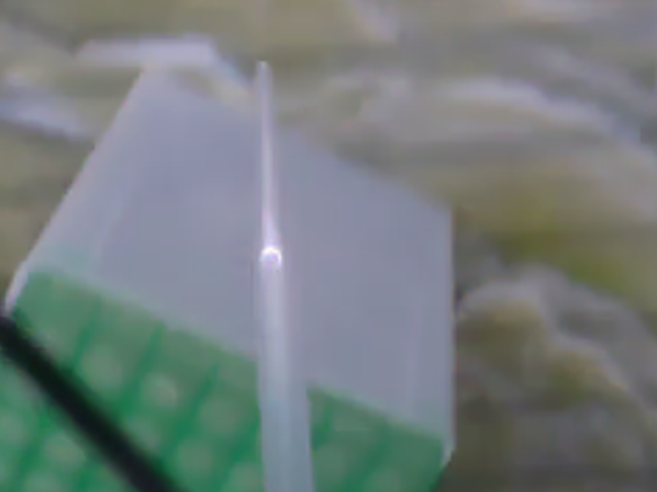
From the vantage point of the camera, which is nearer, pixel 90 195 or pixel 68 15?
pixel 90 195

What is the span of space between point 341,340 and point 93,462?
7.7 centimetres

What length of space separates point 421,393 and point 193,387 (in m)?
0.07

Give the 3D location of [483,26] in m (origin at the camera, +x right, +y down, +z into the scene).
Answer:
(0.049, -0.070, 0.406)

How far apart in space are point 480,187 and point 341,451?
13.9cm

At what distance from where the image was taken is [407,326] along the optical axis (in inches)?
14.80

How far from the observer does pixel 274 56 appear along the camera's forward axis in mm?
422

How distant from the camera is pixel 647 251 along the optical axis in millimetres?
446

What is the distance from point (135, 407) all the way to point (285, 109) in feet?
0.46

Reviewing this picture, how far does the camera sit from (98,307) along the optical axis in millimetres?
321

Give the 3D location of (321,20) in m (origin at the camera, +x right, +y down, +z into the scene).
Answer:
(-0.002, -0.073, 0.413)

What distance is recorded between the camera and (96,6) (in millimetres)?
419

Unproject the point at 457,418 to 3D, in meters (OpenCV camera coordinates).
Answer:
(0.052, 0.069, 0.501)

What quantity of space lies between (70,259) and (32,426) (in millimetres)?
49

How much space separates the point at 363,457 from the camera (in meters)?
0.33

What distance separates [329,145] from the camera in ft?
1.44

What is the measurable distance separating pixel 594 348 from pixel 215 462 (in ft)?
0.62

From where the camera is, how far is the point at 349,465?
0.34 meters

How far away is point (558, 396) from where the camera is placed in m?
0.49
